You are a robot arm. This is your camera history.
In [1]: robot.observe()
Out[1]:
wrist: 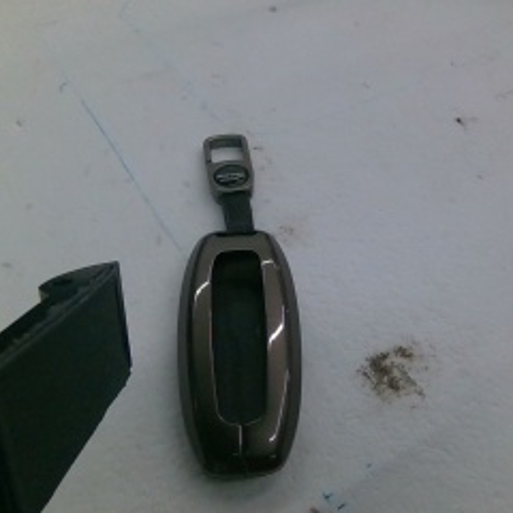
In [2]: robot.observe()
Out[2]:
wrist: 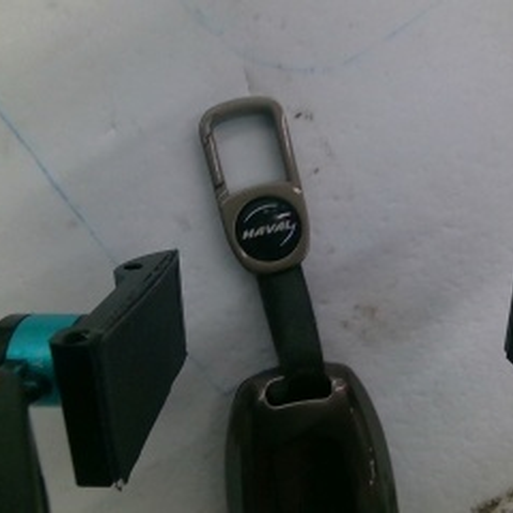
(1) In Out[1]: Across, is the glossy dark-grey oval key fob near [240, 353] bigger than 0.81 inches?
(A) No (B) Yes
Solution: B
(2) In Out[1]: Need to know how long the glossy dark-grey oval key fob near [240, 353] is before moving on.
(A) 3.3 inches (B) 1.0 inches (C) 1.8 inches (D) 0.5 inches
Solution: A
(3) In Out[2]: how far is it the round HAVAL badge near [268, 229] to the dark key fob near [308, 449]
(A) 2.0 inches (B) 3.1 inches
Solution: A
